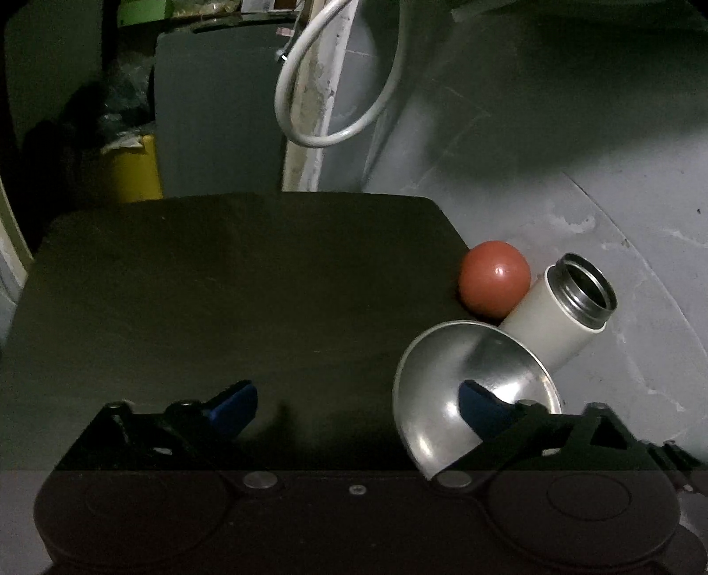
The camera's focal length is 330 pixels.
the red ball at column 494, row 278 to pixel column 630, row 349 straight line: 13.3 cm
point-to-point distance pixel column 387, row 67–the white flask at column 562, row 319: 46.4 cm
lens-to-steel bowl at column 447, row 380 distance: 20.6 cm
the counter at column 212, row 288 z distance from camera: 24.7 cm
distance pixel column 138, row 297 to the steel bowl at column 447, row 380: 24.1 cm
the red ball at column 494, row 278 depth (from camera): 25.8 cm
